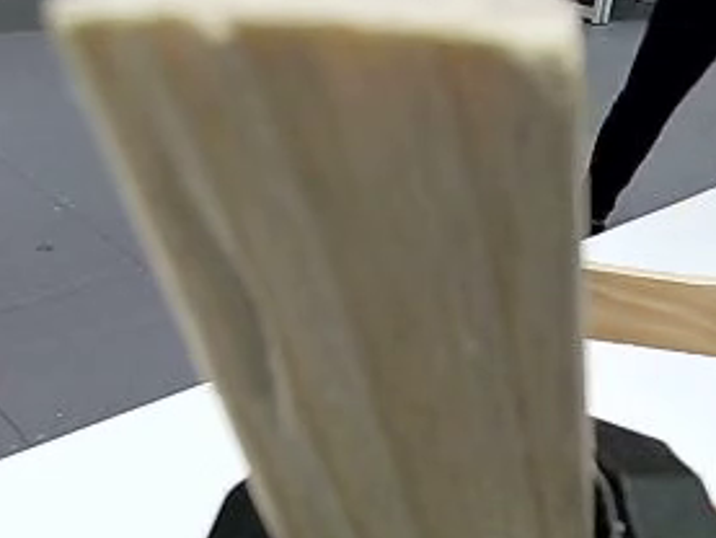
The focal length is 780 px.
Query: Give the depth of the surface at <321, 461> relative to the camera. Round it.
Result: 0.06 m
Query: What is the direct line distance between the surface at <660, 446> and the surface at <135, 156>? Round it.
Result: 0.05 m
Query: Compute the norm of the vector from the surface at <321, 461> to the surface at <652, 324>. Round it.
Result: 0.17 m
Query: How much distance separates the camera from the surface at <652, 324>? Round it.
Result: 0.21 m
